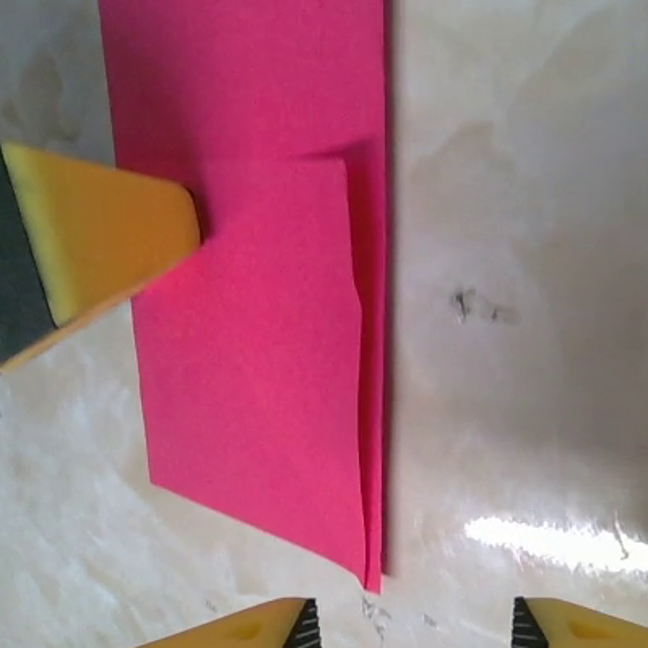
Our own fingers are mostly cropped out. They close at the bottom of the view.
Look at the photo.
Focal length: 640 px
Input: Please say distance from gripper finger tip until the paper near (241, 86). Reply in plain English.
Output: That's about 11.7 cm.
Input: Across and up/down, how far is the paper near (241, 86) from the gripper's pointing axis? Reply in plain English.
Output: Shift 3.8 cm to the left and 7.1 cm up.
